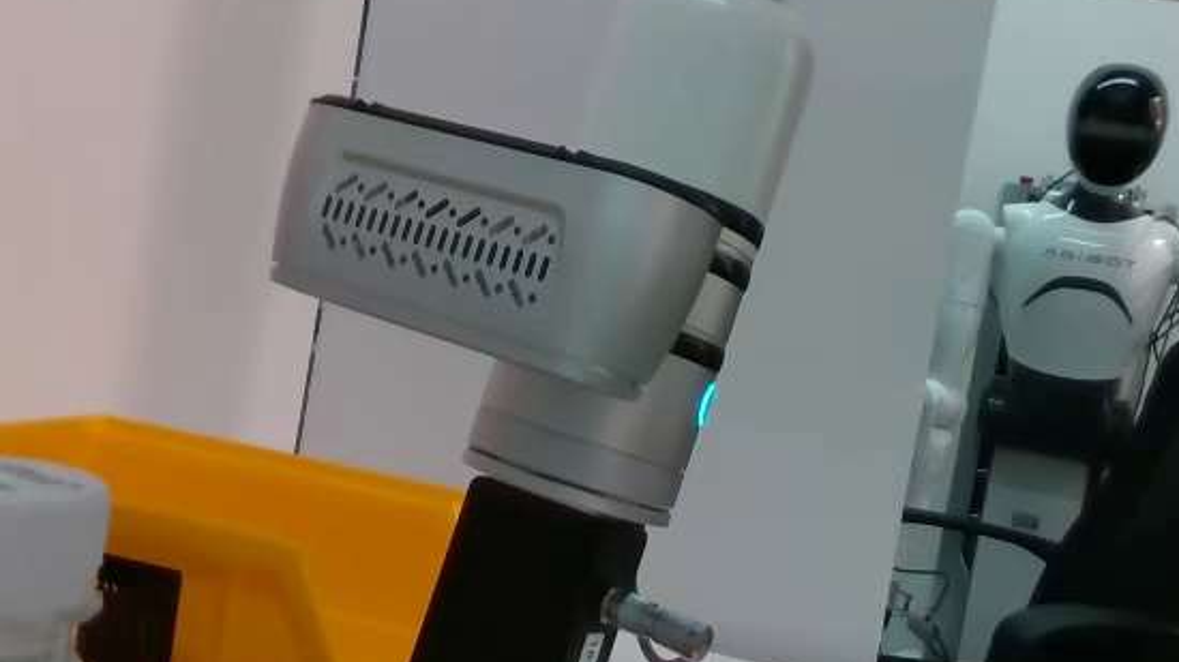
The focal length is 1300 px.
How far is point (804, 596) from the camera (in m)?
0.816
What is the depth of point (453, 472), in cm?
85.1
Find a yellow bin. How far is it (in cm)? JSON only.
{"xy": [215, 538], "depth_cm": 42.0}
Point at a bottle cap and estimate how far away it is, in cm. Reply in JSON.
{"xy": [46, 508], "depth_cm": 18.4}
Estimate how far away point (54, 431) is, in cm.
55.3
